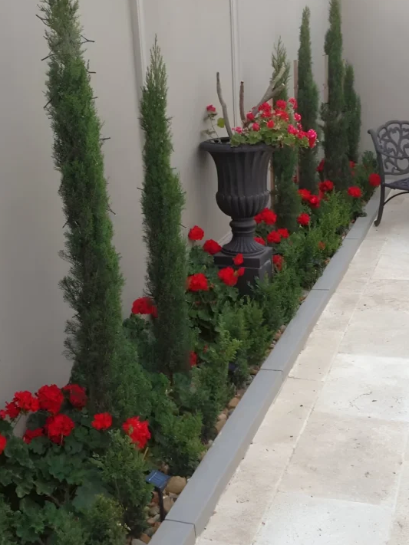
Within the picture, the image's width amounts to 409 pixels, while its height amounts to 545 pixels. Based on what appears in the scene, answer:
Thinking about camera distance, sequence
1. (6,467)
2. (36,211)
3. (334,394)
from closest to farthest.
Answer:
(6,467)
(36,211)
(334,394)

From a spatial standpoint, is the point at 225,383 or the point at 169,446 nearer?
the point at 169,446

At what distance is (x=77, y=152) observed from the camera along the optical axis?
3237 mm

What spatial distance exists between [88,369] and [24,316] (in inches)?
18.5

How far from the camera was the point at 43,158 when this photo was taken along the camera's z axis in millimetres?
3759

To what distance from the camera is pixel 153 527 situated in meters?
3.24

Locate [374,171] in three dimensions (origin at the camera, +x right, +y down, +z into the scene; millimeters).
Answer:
(2132, -1277, 9398)

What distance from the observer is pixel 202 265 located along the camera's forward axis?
5.54 metres

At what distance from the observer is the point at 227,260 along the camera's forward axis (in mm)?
5661

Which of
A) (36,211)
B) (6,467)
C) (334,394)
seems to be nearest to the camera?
(6,467)

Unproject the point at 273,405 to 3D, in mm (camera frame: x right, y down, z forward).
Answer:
(391, 753, 4290)

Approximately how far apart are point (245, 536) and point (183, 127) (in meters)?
3.28

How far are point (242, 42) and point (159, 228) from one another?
3.23 meters

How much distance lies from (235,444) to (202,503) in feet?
1.70

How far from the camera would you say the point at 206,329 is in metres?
5.03

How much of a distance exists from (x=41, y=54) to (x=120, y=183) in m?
1.13

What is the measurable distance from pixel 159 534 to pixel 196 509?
0.22 m

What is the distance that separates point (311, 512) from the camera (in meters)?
3.31

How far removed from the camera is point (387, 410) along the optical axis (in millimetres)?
4182

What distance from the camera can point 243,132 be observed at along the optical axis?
5620 mm

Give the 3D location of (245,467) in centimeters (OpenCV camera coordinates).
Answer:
(20, 95, 368)

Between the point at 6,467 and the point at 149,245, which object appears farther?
the point at 149,245

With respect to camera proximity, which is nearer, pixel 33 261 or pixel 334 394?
pixel 33 261
